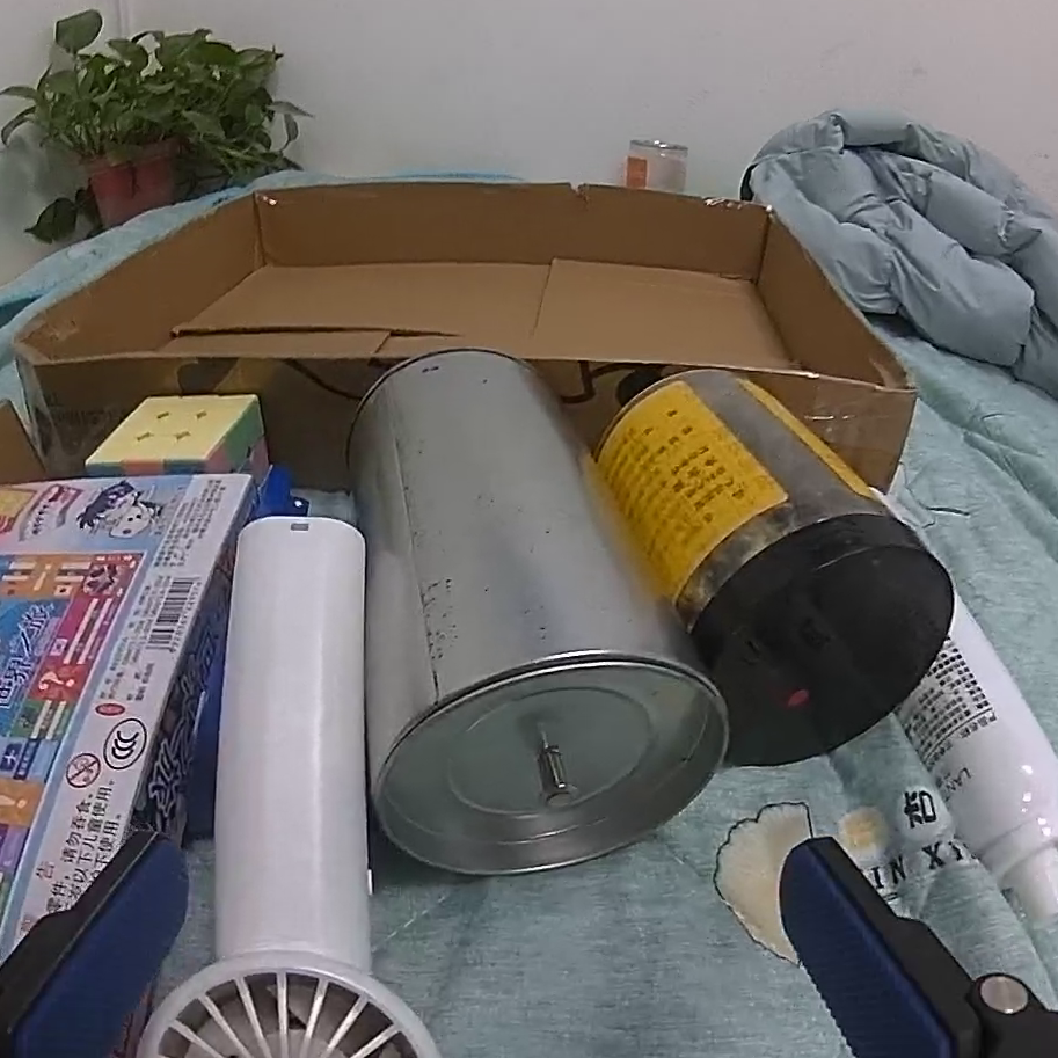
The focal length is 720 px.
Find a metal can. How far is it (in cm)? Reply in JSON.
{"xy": [522, 614], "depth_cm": 15.9}
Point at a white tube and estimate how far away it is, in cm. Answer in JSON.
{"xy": [986, 752], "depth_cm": 17.9}
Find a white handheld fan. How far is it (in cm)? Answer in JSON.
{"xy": [296, 752], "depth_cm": 15.4}
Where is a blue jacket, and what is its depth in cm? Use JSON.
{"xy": [973, 278], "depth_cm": 47.2}
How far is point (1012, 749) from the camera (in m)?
0.176
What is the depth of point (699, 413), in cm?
22.4
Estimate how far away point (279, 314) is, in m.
0.515
